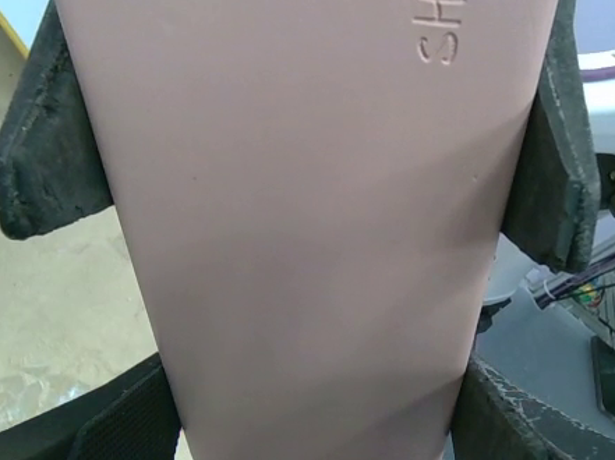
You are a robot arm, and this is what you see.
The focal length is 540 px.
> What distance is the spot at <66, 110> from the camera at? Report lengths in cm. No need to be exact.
The spot at <66, 110> sits about 9 cm away.
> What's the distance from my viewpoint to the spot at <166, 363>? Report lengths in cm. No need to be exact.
Approximately 12 cm.
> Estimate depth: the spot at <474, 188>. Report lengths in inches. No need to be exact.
It's about 3 in away.
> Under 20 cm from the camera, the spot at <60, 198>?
Yes
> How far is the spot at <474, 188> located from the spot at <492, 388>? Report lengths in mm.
Roughly 45 mm in a straight line.
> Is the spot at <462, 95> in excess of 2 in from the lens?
Yes
